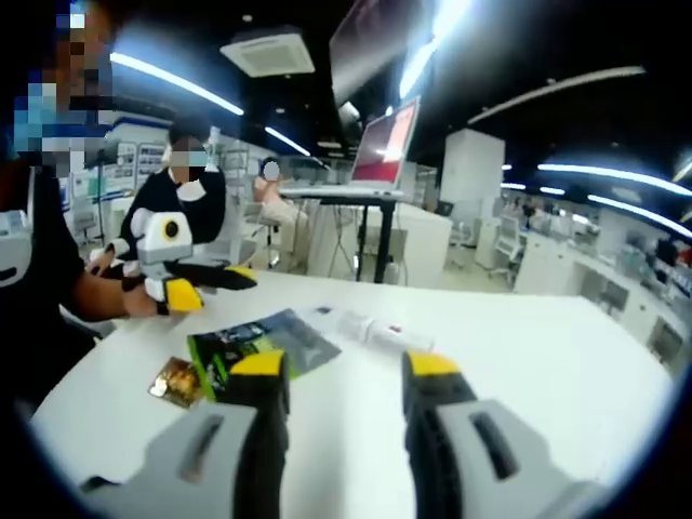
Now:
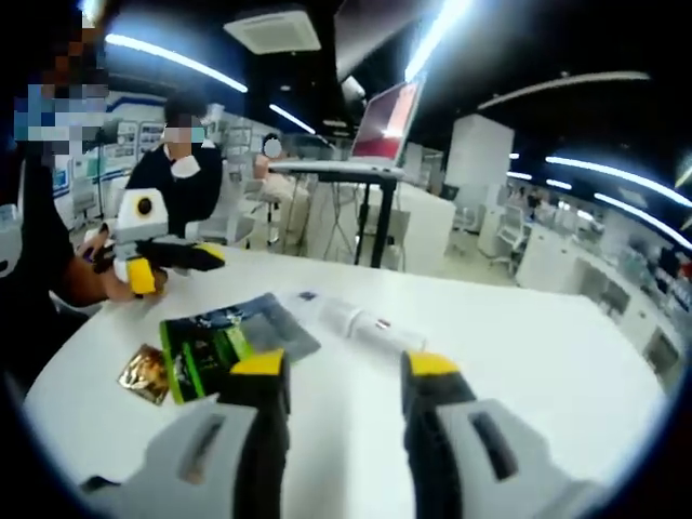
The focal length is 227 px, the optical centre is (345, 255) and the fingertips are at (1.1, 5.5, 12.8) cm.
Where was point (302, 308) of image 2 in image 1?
[320, 321]
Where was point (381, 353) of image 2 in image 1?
[395, 356]
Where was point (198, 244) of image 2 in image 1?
[226, 265]
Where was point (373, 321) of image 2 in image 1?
[385, 328]
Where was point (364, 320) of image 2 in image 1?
[378, 328]
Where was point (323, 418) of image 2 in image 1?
[336, 421]
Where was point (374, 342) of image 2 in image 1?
[388, 346]
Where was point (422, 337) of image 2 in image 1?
[430, 340]
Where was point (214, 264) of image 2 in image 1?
[246, 284]
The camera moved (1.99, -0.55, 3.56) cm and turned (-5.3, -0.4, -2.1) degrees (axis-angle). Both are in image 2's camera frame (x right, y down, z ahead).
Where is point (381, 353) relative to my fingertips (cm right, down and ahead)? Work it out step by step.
In image 1: (395, 356)
Lens distortion: too large to triangulate
Depth by eye ≈ 22.4 cm
Right of the camera ≈ 3.9 cm
Down from the camera ≈ 10.5 cm
From the fingertips = (right, down, depth) - fingertips = (3.9, 10.5, 22.4) - (1.1, 5.5, 12.8) = (2.8, 5.0, 9.6) cm
Is that point where the fingertips would close? no
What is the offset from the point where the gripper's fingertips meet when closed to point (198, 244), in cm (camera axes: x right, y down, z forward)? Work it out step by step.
In image 1: (226, 265)
Lens distortion: too large to triangulate
Depth by eye ≈ 21.7 cm
Right of the camera ≈ -16.5 cm
Down from the camera ≈ -1.2 cm
From the fingertips = (right, down, depth) - fingertips = (-16.5, -1.2, 21.7) - (1.1, 5.5, 12.8) = (-17.6, -6.7, 8.9) cm
Is that point where the fingertips would close? no
